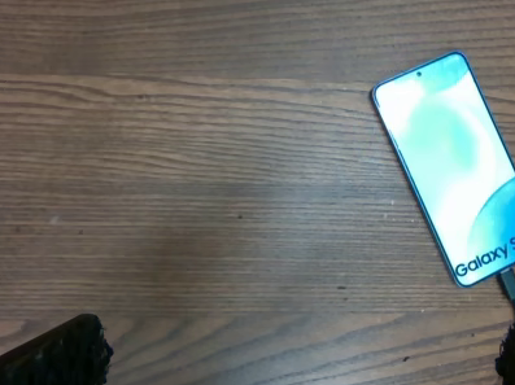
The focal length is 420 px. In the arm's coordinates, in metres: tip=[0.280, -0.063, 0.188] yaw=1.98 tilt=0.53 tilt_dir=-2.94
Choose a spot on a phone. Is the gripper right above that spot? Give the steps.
Phone: pixel (483, 221)
Where the gripper would land: (275, 255)
Gap right in the picture ≈ 0.146 m
Gap up in the picture ≈ 0.025 m
Picture right, in the arm's axes = (cos(yaw), sin(yaw)) = (cos(1.98), sin(1.98)) = (-0.398, 0.917)
Picture up, in the arm's axes = (-sin(yaw), cos(yaw)) = (-0.917, -0.398)
Move = gap right × picture right + gap up × picture up = 0.146 × (-0.398, 0.917) + 0.025 × (-0.917, -0.398) = (-0.081, 0.124) m
New position = tip + move = (0.280, -0.063) + (-0.081, 0.124) = (0.199, 0.061) m
Length of the move = √((-0.081)² + 0.124²) = 0.148 m
Lined up (within 0.02 m)? 0.148 ≥ 0.02, so no
